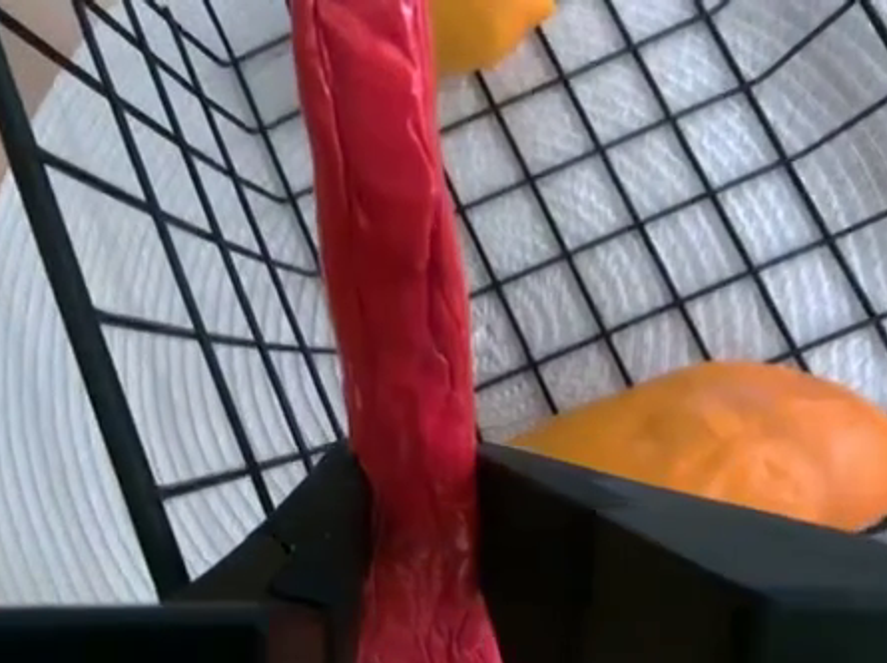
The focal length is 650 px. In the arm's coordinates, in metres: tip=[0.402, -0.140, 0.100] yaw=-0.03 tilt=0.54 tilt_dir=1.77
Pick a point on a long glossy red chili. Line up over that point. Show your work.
Long glossy red chili: pixel (391, 379)
Where the gripper would land: (416, 470)
Gap right in the picture ≈ -0.002 m
Gap up in the picture ≈ 0.012 m
Picture right, in the arm's axes = (cos(yaw), sin(yaw)) = (cos(-0.03), sin(-0.03)) = (1.000, -0.030)
Picture up, in the arm's axes = (-sin(yaw), cos(yaw)) = (0.030, 1.000)
Move = gap right * picture right + gap up * picture up = -0.002 * (1.000, -0.030) + 0.012 * (0.030, 1.000) = (-0.002, 0.012) m
Goal = tip + move = (0.402, -0.140) + (-0.002, 0.012) = (0.400, -0.128) m
Distance to move = sqrt((-0.002)^2 + 0.012^2) = 0.012 m
Already lined up (within 0.02 m)? 0.012 < 0.02, so yes
